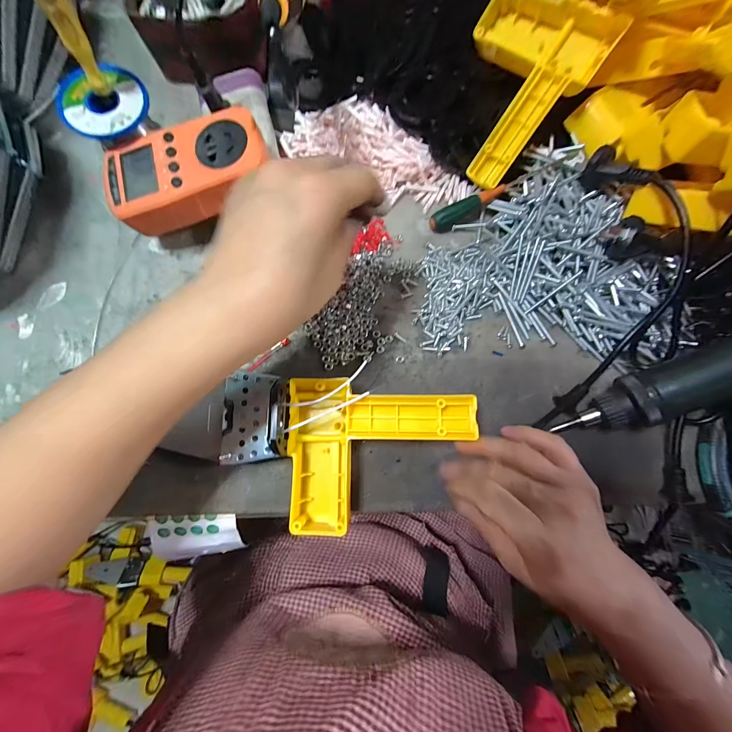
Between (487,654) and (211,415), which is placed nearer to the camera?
(211,415)

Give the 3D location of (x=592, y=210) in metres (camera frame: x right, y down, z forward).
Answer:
(0.210, -0.144, 0.286)

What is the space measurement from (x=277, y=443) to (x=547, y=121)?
0.40 m

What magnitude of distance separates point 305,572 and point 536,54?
55.3 centimetres

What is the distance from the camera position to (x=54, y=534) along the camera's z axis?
0.16m

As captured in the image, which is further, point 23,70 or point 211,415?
point 23,70

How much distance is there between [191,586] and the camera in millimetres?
369

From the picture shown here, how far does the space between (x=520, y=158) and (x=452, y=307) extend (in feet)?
0.56

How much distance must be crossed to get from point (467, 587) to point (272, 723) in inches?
11.09

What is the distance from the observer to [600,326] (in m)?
0.29

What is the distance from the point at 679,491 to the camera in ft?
0.85

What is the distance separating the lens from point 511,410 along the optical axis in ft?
0.93

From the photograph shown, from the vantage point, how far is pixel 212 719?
0.17m

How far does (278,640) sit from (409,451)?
0.549 ft

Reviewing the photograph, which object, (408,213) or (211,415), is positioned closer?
(211,415)

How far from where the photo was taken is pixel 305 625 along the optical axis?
10.11 inches

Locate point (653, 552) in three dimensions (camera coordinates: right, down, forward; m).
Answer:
(0.982, 0.634, 1.051)

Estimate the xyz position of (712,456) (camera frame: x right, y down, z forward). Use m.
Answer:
(0.302, 0.079, 0.269)

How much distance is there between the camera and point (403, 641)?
0.856 ft

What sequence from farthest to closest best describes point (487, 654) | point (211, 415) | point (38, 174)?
1. point (487, 654)
2. point (38, 174)
3. point (211, 415)

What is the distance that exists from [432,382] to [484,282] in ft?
0.35

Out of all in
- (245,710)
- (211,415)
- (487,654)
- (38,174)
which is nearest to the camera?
(245,710)

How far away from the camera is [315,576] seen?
1.054ft
